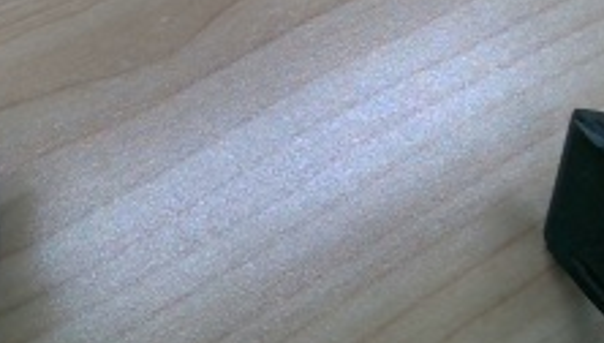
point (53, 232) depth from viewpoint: 0.09 m.
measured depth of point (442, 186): 0.11 m.
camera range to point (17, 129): 0.10 m.
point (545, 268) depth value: 0.10 m.
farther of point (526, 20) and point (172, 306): Point (526, 20).
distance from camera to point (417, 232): 0.10 m.
